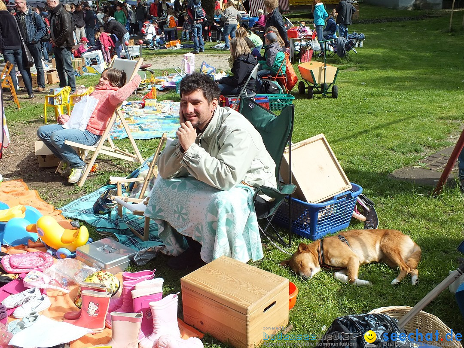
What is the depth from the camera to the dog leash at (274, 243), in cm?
366.3
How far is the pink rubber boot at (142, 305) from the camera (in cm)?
262.9
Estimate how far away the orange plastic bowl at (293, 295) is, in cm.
287.7
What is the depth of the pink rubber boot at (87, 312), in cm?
264.3
